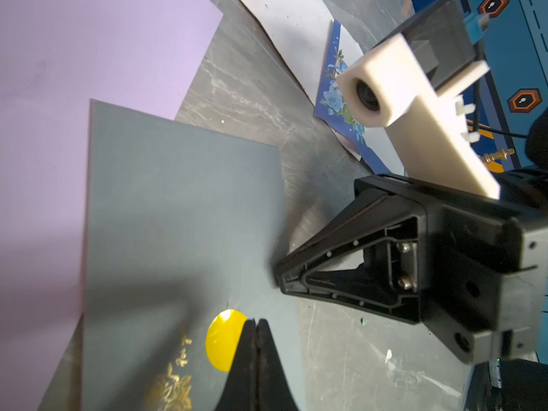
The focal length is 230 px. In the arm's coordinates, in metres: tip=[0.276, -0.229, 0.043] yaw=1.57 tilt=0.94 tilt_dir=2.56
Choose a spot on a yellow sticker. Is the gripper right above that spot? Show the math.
Yellow sticker: at (222, 339)
Going straight down, the gripper lands at: (224, 320)
Error right in the picture ≈ -0.001 m
Error up in the picture ≈ -0.008 m
Picture right, in the arm's axes = (cos(yaw), sin(yaw)) = (cos(1.57), sin(1.57)) = (0.001, 1.000)
Picture up, in the arm's axes = (-sin(yaw), cos(yaw)) = (-1.000, 0.001)
Move = error right × picture right + error up × picture up = -0.001 × (0.001, 1.000) + (-0.008) × (-1.000, 0.001) = (0.008, -0.001) m
New position = tip + move = (0.276, -0.229) + (0.008, -0.001) = (0.284, -0.230) m
Length of the move = √(0.008² + (-0.001)²) = 0.008 m
Lined up (within 0.02 m)? 0.008 < 0.02, so yes
